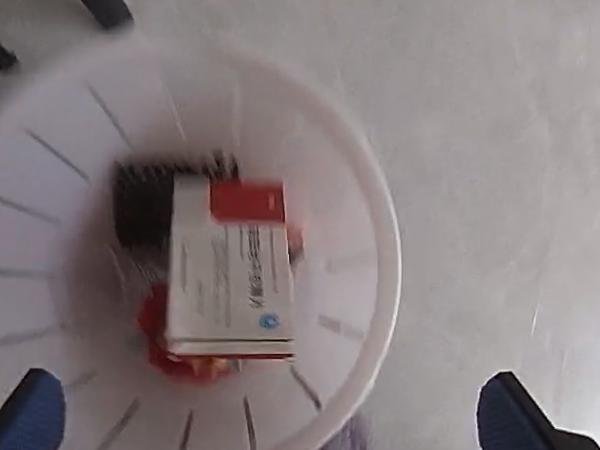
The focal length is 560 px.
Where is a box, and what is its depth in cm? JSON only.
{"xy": [231, 289], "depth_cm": 40.7}
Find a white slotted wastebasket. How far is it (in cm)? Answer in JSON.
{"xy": [38, 285], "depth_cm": 38.1}
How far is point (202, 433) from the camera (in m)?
0.372
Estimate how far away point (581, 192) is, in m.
0.772
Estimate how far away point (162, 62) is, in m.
0.380
